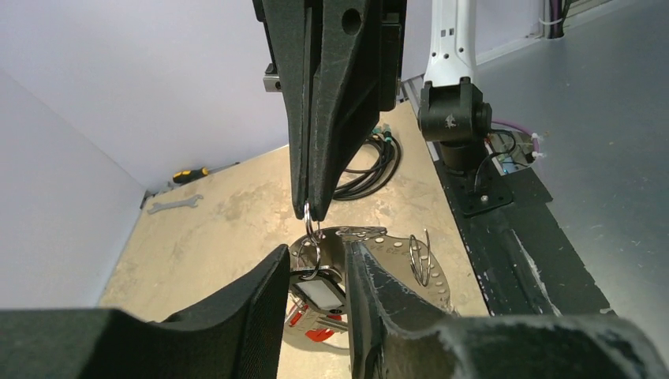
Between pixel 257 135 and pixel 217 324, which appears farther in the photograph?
pixel 257 135

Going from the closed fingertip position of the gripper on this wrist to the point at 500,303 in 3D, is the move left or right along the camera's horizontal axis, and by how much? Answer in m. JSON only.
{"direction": "right", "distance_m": 0.192}

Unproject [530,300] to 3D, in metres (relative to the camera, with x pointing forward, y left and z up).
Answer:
(0.373, -0.212, -0.120)

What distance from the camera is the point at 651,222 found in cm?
37.2

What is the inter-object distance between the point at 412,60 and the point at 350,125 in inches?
24.20

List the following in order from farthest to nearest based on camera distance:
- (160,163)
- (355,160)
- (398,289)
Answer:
1. (160,163)
2. (355,160)
3. (398,289)

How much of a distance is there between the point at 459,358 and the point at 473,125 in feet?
1.394

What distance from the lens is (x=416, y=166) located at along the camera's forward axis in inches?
22.80

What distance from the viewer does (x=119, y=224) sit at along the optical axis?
81.8cm

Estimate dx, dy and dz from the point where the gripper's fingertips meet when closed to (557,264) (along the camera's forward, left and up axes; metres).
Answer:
(0.235, -0.256, -0.057)

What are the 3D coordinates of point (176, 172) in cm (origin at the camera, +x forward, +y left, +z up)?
(89.7, 43.5, 5.3)

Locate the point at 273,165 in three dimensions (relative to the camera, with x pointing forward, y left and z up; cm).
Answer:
(75.3, 14.7, 6.0)

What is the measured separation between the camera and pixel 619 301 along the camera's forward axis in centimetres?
33.8

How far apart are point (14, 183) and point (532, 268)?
879mm

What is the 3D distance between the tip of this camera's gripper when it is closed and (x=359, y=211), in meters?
0.417

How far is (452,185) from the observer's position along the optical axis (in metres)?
0.512

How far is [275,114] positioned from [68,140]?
0.472 m

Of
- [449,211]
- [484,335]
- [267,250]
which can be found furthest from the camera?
[267,250]

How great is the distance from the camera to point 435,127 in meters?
0.432

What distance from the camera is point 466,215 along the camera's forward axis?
47.1 cm

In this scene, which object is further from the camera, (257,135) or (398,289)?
(257,135)

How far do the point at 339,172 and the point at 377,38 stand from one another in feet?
0.212

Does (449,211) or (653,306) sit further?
(449,211)

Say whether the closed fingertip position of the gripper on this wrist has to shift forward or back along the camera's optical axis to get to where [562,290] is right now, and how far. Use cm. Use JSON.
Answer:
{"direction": "forward", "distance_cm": 21.5}

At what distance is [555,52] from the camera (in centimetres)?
61.7

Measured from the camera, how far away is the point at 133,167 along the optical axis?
2.886 ft

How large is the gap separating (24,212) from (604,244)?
3.058ft
